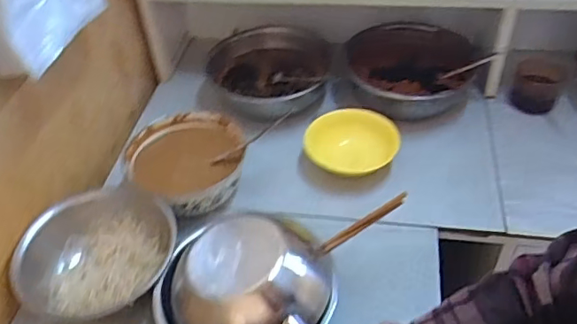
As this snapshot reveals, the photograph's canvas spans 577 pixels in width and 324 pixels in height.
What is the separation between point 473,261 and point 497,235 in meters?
0.063

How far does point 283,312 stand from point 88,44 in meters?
0.634

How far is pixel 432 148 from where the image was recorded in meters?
0.973

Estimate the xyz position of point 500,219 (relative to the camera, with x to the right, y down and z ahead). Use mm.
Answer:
(338, 91, 860)

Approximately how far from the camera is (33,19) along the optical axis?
0.727 metres

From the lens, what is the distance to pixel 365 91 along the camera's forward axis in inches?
38.82

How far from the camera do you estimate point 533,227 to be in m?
0.843

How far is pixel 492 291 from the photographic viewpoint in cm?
44.7

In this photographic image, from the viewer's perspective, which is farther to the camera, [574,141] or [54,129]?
[574,141]

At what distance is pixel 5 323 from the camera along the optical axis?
2.589ft

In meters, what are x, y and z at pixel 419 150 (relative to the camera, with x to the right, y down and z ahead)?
(0.237, -0.022, 0.971)

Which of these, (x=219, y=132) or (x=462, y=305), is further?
(x=219, y=132)

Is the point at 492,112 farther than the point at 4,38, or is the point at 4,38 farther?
the point at 492,112

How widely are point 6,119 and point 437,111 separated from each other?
700mm

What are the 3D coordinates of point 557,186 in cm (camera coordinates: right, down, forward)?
(44.8, 4.1, 90.0)

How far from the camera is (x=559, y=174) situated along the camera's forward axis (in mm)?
914

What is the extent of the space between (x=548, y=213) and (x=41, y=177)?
79.3cm

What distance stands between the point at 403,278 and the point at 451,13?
536 millimetres

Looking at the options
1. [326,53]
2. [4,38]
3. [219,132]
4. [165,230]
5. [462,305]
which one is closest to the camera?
[462,305]

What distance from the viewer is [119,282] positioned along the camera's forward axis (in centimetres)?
79.5

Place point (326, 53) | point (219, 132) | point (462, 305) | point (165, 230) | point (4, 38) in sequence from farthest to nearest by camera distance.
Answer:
point (326, 53) → point (219, 132) → point (165, 230) → point (4, 38) → point (462, 305)

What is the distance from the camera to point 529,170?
93.0 cm

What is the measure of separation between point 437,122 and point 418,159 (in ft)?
0.299
